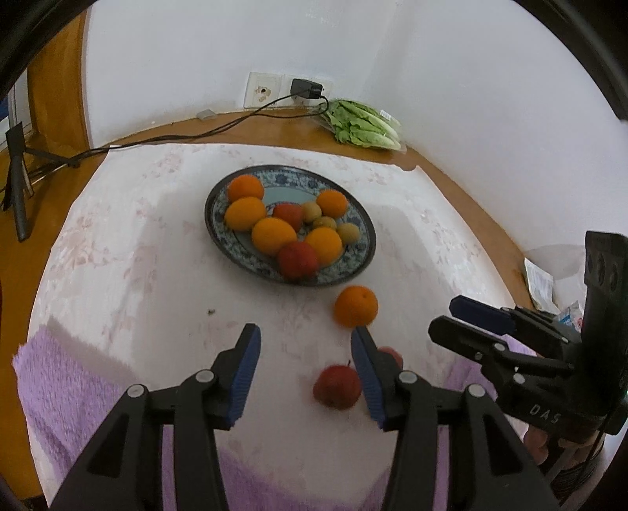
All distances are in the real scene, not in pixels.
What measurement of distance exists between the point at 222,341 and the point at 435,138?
716mm

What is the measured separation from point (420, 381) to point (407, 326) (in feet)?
0.51

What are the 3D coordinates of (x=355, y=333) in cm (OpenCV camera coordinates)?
(2.4, 3.0, 10.7)

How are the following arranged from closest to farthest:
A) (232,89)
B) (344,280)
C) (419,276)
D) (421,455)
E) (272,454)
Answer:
(421,455) < (272,454) < (344,280) < (419,276) < (232,89)

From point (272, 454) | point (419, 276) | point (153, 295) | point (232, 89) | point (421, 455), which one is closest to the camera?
point (421, 455)

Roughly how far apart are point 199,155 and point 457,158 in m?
0.64

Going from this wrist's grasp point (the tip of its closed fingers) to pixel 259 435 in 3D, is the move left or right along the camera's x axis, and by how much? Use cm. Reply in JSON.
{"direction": "left", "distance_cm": 2.8}

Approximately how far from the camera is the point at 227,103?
40.1cm

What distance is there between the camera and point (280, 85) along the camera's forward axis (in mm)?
436

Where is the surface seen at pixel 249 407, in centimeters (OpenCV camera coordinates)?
(-3.6, 9.2, 13.8)

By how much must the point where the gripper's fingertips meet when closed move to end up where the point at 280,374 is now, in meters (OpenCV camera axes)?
(-0.016, 0.040, 0.028)

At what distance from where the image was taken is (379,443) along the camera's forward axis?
0.14 meters

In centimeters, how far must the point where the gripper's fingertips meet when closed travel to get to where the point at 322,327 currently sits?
6.3

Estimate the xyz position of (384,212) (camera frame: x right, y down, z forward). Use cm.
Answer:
(11.2, -7.8, 31.6)

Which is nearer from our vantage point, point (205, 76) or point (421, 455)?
point (421, 455)

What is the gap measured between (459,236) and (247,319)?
0.36m

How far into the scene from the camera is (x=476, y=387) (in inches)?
2.43

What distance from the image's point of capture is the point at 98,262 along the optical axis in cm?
15.9

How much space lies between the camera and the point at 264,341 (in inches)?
6.70

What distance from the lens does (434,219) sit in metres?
0.35

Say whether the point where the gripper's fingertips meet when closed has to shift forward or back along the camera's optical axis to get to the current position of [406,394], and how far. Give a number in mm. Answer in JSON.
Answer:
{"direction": "back", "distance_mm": 64}

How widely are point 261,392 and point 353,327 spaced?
0.283 ft

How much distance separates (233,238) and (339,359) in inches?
5.43

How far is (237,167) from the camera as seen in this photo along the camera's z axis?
0.978 ft

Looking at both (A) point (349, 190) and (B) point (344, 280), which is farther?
(A) point (349, 190)

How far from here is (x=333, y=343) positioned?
0.604ft

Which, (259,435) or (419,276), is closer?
(259,435)
